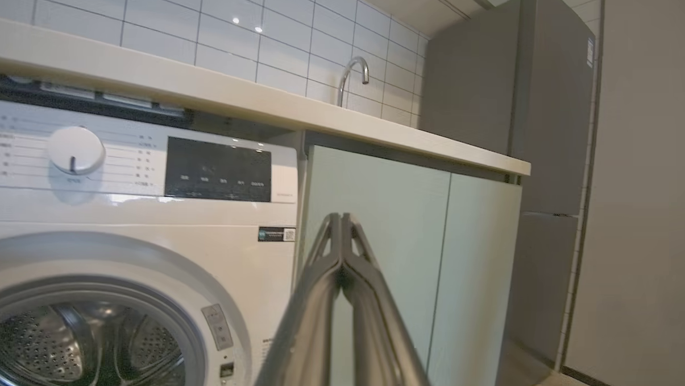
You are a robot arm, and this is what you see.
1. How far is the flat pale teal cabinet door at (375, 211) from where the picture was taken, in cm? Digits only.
52.5
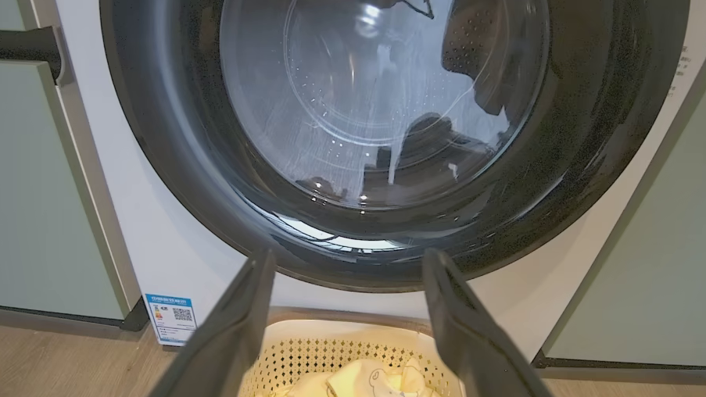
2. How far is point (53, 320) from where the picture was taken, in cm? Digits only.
64.7
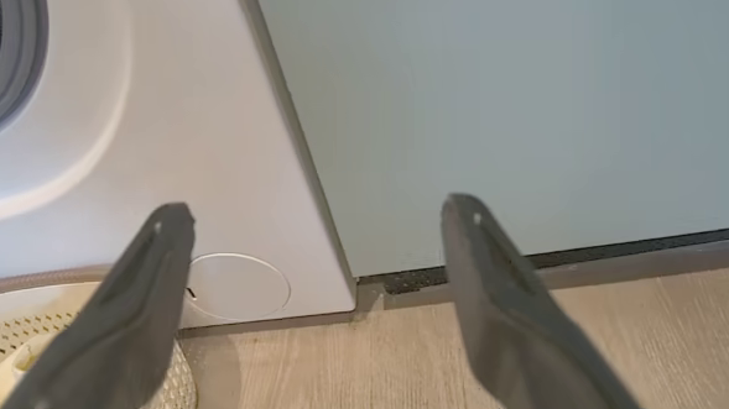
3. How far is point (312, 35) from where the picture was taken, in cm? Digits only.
39.7
